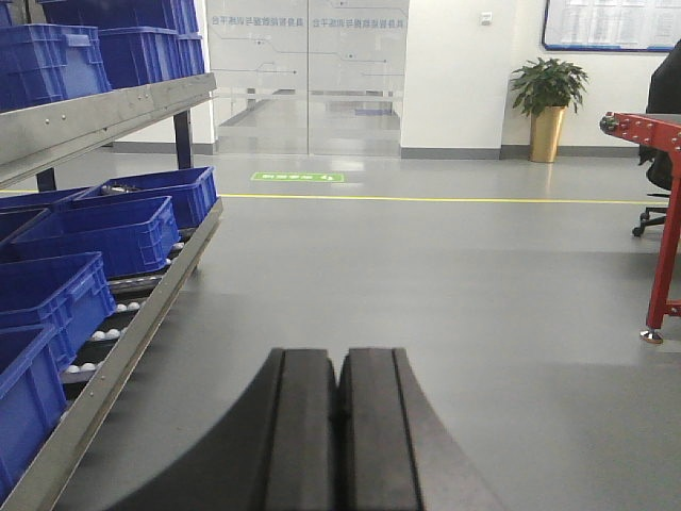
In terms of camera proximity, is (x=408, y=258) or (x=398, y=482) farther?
(x=408, y=258)

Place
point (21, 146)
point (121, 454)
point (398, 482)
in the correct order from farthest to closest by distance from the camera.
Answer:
point (121, 454) > point (21, 146) > point (398, 482)

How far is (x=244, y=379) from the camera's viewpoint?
1.632 meters

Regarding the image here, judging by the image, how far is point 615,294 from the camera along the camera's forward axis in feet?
7.435

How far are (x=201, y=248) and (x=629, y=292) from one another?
5.961 feet

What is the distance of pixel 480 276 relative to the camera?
7.955ft

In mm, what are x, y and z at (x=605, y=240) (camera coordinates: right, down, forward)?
(1513, 41, 2914)

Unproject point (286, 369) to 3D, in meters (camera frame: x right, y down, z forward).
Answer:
(-0.009, 0.028, 0.106)

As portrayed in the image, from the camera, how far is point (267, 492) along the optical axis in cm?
7.7

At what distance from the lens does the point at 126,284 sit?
1499 mm

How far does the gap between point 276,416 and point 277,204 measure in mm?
3424

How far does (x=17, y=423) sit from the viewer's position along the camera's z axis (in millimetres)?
810

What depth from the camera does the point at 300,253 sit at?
2655 millimetres

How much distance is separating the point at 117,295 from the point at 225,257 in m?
1.133

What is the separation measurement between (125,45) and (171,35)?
25.4cm

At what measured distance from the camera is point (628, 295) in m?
2.255

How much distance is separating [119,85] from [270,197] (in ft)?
7.331

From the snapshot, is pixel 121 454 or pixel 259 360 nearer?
pixel 121 454

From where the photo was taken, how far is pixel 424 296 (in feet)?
7.295

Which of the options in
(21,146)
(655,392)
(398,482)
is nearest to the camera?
(398,482)

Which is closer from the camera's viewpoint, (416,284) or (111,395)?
(111,395)

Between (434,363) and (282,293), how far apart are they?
0.753 meters

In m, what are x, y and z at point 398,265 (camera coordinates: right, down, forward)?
(0.324, 0.160, 2.537)
